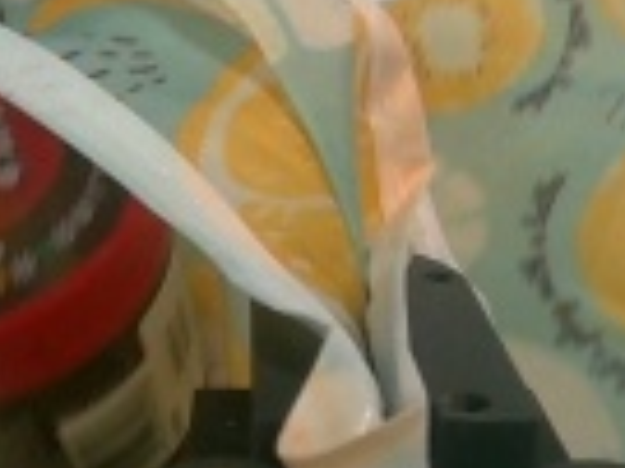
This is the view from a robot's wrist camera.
- the surface at 567,340 depth from viewpoint: 19.6 cm
- the surface at 525,196 or the surface at 432,428 farther away: the surface at 525,196
- nearest to cam (the surface at 506,247|the surface at 465,322): the surface at 465,322
- distance camera to the surface at 43,173: 14.6 cm
- the surface at 178,271 depth: 15.3 cm
- straight-line distance the surface at 506,247 to the surface at 43,173: 10.2 cm
